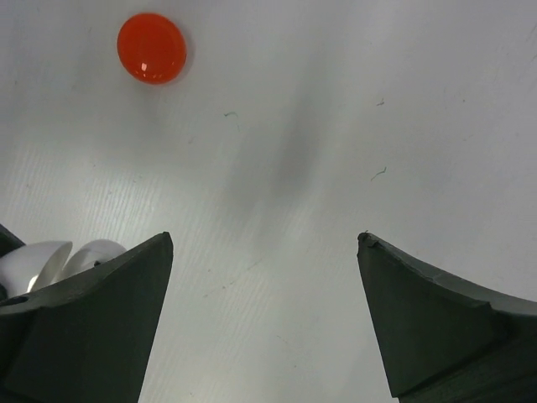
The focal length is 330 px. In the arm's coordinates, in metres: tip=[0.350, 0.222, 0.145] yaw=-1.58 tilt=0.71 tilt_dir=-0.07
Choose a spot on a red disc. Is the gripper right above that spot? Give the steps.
Red disc: pixel (151, 48)
Where the gripper would land: (257, 194)
Offset right in the picture ~ -0.077 m
Offset up in the picture ~ 0.111 m
Picture right, in the arm's axes = (cos(yaw), sin(yaw)) = (cos(-1.58), sin(-1.58)) = (-0.009, -1.000)
Picture up, in the arm's axes = (-sin(yaw), cos(yaw)) = (1.000, -0.009)
Move = offset right * picture right + offset up * picture up = -0.077 * (-0.009, -1.000) + 0.111 * (1.000, -0.009) = (0.112, 0.076) m
New position = tip + move = (0.350, 0.222) + (0.112, 0.076) = (0.462, 0.298) m
Distance to move = sqrt(0.112**2 + 0.076**2) = 0.135 m
Lined up (within 0.02 m)? 0.135 >= 0.02, so no
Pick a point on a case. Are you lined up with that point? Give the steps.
Case: pixel (50, 256)
Where the gripper would land: (257, 194)
Offset right in the picture ~ -0.068 m
Offset up in the picture ~ 0.008 m, ignoring height (the point only appears below the landing spot because of the viewpoint)
Picture right, in the arm's axes = (cos(yaw), sin(yaw)) = (cos(-1.58), sin(-1.58)) = (-0.009, -1.000)
Picture up, in the arm's axes = (-sin(yaw), cos(yaw)) = (1.000, -0.009)
Move = offset right * picture right + offset up * picture up = -0.068 * (-0.009, -1.000) + 0.008 * (1.000, -0.009) = (0.009, 0.068) m
New position = tip + move = (0.350, 0.222) + (0.009, 0.068) = (0.359, 0.290) m
Distance to move = sqrt(0.009**2 + 0.068**2) = 0.069 m
Lined up (within 0.02 m)? 0.069 >= 0.02, so no
